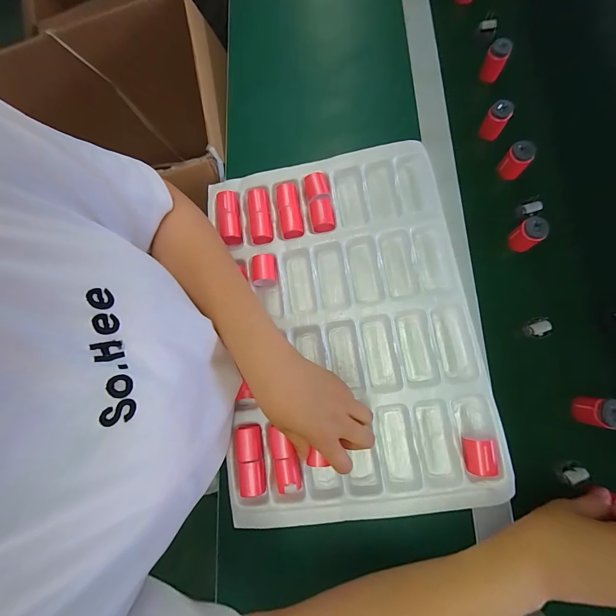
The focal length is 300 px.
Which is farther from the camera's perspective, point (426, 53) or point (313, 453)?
point (426, 53)

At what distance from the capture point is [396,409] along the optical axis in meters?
0.366

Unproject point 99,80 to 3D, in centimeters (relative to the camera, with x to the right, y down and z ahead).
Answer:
(-42.2, -46.1, 61.0)

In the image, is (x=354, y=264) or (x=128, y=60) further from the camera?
(x=128, y=60)

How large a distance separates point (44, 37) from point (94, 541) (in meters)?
0.797

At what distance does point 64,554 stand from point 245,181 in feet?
1.397

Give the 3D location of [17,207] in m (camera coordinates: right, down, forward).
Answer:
(-0.178, -0.062, 0.184)

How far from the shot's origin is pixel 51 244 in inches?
7.35

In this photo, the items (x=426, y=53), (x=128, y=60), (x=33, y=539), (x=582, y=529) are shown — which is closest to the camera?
(x=33, y=539)

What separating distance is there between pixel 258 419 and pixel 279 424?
3.15 inches

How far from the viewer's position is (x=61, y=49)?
1.825 feet

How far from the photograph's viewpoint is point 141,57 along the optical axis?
0.578 m

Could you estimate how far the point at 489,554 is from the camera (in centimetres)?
28.4

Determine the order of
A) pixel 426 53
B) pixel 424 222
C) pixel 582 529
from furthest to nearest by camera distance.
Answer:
pixel 426 53, pixel 424 222, pixel 582 529

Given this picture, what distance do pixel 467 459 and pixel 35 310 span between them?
0.400m

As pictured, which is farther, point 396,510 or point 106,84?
point 106,84

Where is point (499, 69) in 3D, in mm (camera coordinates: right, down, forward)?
(275, -343, 433)

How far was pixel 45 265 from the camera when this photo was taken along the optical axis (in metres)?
0.180

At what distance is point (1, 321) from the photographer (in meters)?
0.162

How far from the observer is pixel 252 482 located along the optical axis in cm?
34.5

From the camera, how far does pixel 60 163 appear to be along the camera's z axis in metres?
0.222

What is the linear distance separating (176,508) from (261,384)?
12.2cm

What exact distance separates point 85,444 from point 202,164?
39.7cm
